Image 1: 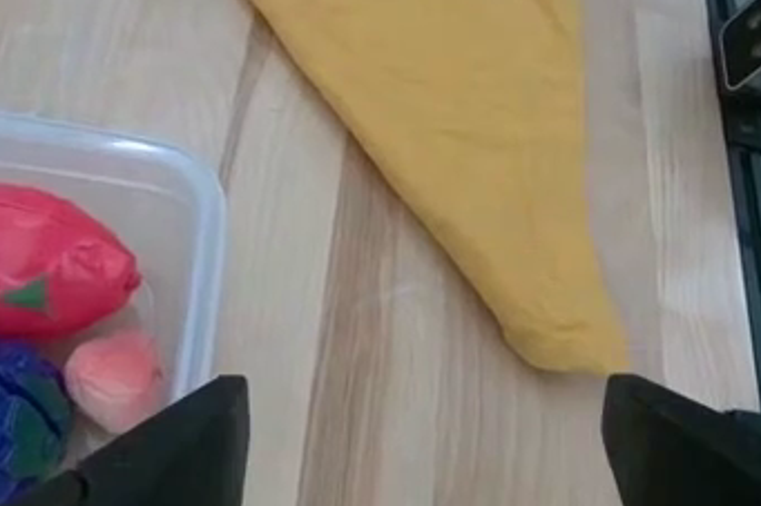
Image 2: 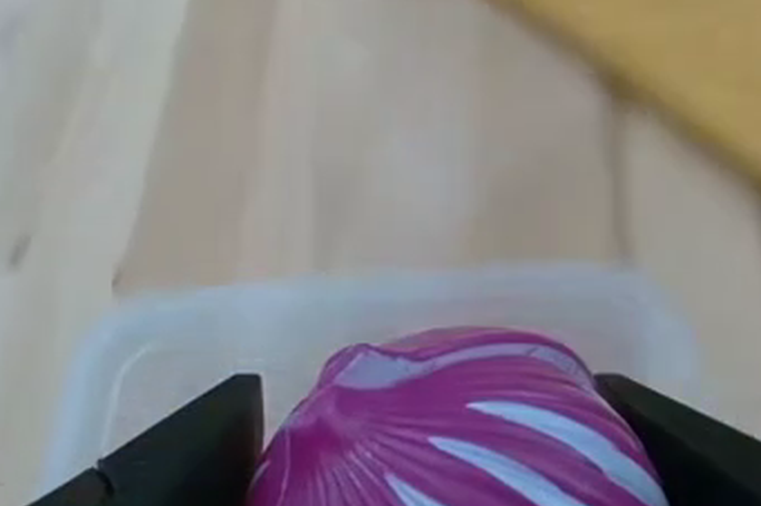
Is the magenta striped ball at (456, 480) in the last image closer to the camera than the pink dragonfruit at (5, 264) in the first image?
Yep
